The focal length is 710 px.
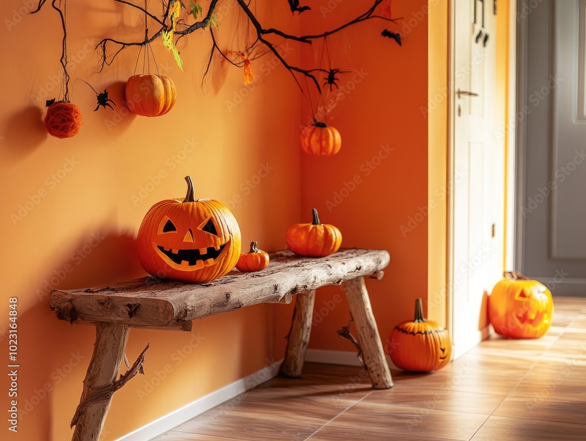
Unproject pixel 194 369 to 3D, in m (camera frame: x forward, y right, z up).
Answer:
(2.72, -0.38, -0.57)

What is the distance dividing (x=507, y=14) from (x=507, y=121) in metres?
0.66

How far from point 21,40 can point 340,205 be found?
1.86m

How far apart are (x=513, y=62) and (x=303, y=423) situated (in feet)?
9.61

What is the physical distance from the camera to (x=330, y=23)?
3432mm

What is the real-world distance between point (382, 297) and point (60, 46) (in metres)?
1.93

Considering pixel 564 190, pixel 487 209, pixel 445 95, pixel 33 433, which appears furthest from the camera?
pixel 564 190

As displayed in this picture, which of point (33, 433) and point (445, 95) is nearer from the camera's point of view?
point (33, 433)

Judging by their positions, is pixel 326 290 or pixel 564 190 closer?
pixel 326 290

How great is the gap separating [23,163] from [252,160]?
127 centimetres

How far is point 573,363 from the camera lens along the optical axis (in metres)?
3.38

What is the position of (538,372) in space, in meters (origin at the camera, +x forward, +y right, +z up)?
(3.24, 1.12, -0.69)

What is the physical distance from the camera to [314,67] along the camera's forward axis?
347cm

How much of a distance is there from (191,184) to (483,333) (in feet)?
7.48

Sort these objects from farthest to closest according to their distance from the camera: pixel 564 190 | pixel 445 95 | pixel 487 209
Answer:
pixel 564 190
pixel 487 209
pixel 445 95

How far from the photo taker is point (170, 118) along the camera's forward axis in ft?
8.35

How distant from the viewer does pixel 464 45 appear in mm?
3619

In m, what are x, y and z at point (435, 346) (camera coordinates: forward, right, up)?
(3.16, 0.63, -0.56)

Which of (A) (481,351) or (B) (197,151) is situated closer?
(B) (197,151)

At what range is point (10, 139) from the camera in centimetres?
191

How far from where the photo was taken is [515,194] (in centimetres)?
521

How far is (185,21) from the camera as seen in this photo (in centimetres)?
260

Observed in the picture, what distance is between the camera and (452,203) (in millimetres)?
3473
